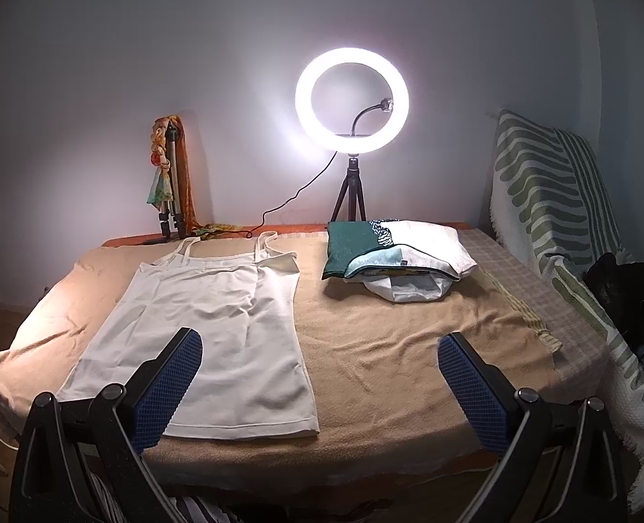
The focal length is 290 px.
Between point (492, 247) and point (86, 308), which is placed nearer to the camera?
point (86, 308)

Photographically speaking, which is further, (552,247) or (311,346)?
(552,247)

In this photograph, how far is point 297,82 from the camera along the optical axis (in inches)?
22.44

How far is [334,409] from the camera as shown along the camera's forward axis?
30.6cm

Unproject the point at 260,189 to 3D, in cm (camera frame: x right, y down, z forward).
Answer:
(-17.1, -19.9, 76.1)

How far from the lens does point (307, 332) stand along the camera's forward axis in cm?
42.1

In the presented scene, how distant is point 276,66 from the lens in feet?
1.968

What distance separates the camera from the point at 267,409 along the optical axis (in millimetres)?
300

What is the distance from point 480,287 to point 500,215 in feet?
1.258

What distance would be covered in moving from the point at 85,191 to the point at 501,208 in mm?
1331

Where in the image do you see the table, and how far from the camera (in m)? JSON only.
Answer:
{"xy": [409, 449], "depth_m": 0.258}

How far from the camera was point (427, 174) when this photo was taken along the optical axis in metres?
0.794

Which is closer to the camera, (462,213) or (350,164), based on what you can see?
(350,164)

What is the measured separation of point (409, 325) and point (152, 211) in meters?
0.761

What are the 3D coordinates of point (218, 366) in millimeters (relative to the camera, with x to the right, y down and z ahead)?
(-140, 145, 352)

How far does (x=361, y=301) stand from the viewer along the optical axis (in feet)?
1.602

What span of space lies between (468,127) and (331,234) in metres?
0.574

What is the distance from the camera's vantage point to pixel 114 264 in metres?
0.586
